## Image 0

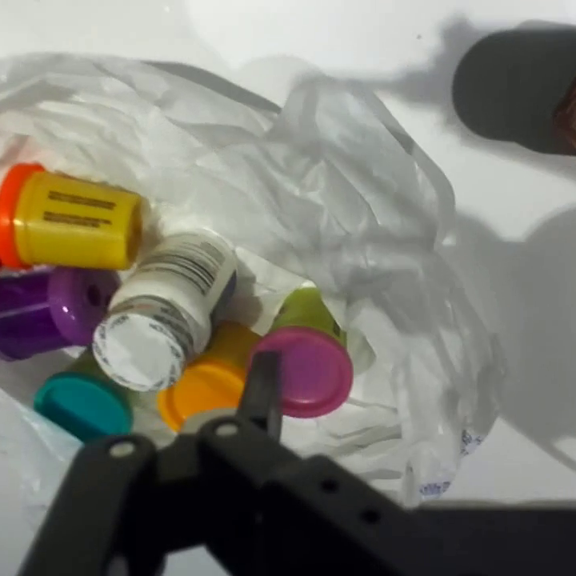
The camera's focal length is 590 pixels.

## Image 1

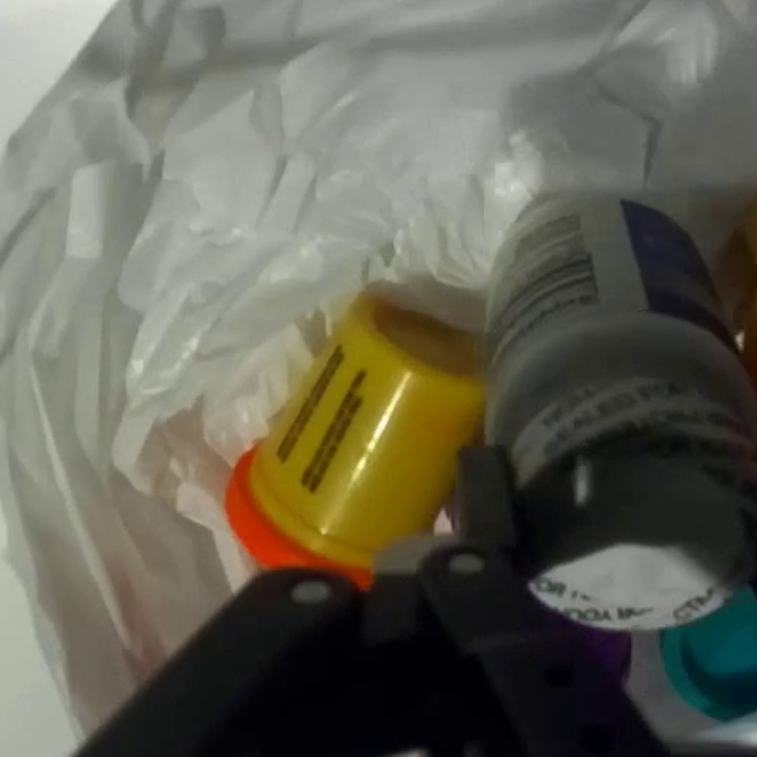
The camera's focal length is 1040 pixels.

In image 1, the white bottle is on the right.
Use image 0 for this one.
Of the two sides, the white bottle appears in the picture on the left.
